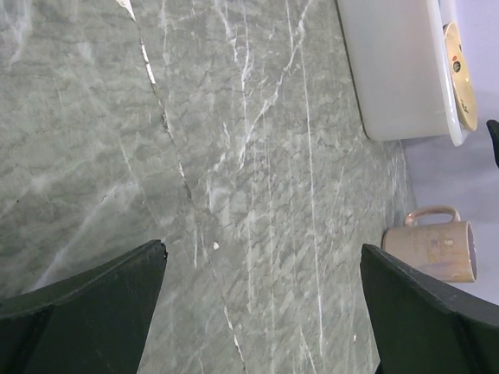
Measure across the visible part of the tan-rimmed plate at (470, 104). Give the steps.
Real span ≈ 15.6 cm
Edges: (451, 23), (471, 130)
Span in the image = √((471 - 451)² + (130 - 23)²) = 109 px
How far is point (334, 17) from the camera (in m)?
0.469
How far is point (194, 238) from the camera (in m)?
0.219
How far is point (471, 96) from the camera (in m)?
0.558
